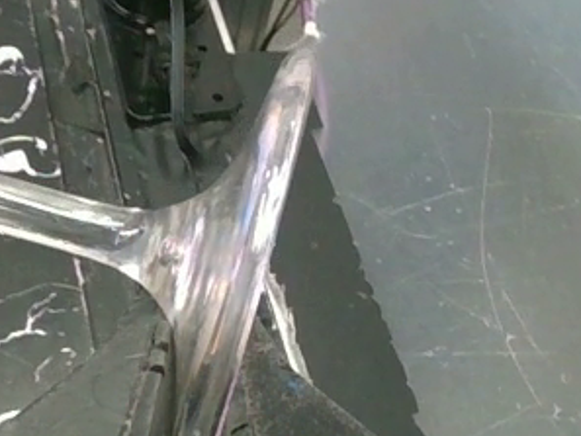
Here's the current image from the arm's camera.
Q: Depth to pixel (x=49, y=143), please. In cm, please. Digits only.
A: 46.3
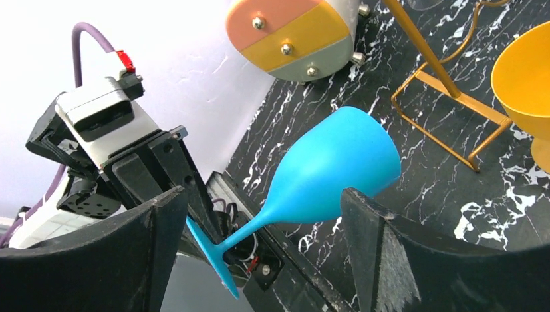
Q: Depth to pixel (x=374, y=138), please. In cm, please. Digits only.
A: 22.7
